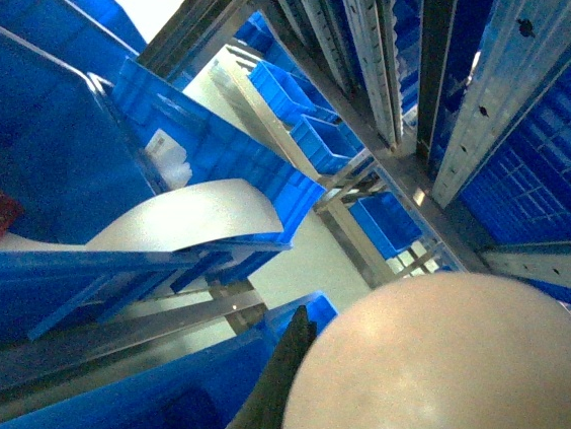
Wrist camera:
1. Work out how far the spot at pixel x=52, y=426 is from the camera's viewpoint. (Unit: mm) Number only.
233
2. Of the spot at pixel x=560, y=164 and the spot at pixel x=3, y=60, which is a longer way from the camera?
spot at pixel x=3, y=60
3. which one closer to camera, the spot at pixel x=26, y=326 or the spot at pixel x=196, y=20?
spot at pixel x=26, y=326
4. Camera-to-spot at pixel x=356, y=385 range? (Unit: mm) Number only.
70
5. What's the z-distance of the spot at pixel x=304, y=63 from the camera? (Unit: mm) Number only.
868
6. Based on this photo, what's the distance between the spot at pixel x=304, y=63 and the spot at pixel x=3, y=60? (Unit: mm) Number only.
522
